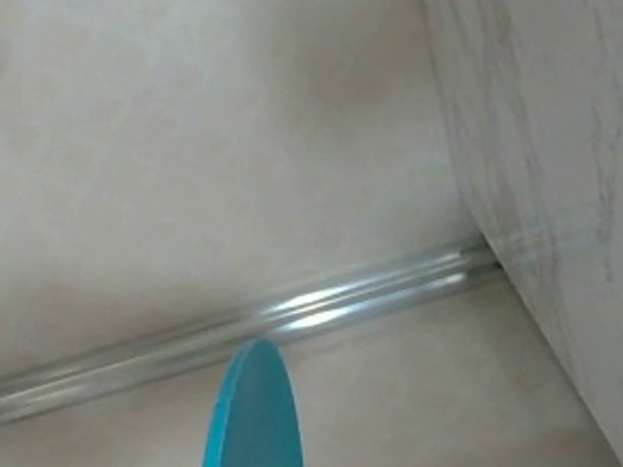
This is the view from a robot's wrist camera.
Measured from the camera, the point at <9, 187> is 70.7 centimetres away.
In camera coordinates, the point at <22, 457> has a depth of 76.2 centimetres.
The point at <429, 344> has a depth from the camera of 75.3 centimetres.
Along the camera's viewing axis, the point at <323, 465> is 66.5 centimetres out.
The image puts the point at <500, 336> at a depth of 74.4 centimetres.
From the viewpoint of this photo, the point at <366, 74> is 70.9 centimetres away.
